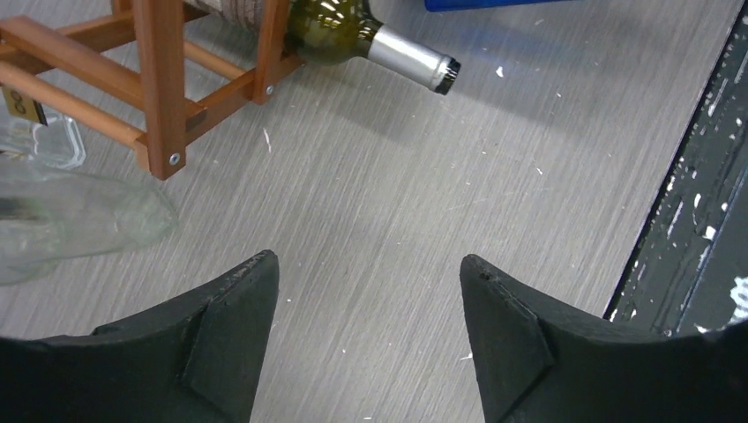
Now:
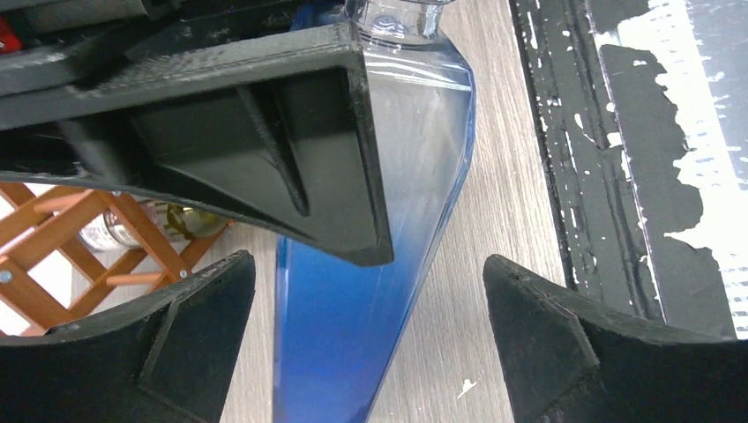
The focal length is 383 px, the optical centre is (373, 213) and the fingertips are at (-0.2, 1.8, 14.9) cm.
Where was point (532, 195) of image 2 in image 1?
[624, 234]
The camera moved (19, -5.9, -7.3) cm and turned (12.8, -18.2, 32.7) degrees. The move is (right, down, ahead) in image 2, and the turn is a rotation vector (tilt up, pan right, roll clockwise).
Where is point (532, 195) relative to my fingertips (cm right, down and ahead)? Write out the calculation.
Match in image 1: (624, 234)
Lens distortion: small
Corrected for the turn = (624, 234) rotated by (-12.8, 18.2, -32.7) degrees = (828, 110)
Shift in x = 828 - 532 = 296 px
Pixels from centre = 828 - 373 = 455 px
Depth = (focal length * move right - pixels from centre * move ahead) / shift = (383 * 19 - 455 * (-7.3)) / 296 = (7277 - (-3321.5)) / 296 = 10598.5 / 296 = 35.8 cm
Right of the camera = (x - centre x) * depth / focal length = (532 - 373) * 35.8 / 383 = 14.9 cm
Down from the camera = (y - centre y) * depth / focal length = (195 - 213) * 35.8 / 383 = -1.7 cm
Offset = (right, down, depth) - fingertips = (14.9, -1.7, 35.8) - (-0.2, 1.8, 14.9) = (15.1, -3.5, 20.9) cm
If I closed now, would that point be between the fingertips? no
